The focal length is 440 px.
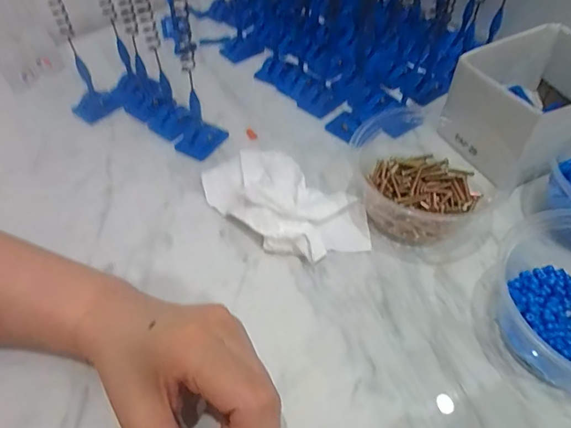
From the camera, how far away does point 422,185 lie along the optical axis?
1.154 ft

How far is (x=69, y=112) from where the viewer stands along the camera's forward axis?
44.0 cm

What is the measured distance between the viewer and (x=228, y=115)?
0.448 meters

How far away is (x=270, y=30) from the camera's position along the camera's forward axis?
0.518 metres

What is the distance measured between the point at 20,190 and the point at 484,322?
397mm

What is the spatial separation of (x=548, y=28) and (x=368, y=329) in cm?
31.5

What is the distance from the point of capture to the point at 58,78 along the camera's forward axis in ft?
1.548

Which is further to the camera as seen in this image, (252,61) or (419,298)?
(252,61)

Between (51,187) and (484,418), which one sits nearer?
(484,418)

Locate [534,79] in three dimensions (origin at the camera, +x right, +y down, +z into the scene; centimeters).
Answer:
(24.0, -13.0, 42.1)

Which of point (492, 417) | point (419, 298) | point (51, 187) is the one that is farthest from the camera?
point (51, 187)

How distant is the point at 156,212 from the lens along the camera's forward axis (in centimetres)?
36.4

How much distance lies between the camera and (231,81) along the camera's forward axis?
18.97 inches

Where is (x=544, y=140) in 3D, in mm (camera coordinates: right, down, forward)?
(202, -57, 341)

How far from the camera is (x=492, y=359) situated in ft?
0.929

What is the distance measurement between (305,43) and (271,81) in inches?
2.75

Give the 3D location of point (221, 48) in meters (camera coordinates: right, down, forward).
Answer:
(-0.075, -0.194, 0.511)

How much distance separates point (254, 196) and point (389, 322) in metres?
0.134

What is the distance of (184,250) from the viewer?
0.339 meters

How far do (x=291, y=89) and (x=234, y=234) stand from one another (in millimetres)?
190

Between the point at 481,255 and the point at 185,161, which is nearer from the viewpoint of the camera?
the point at 481,255

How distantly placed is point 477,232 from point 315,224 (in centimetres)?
12.9

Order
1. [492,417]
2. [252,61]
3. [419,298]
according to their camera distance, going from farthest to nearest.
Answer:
[252,61], [419,298], [492,417]
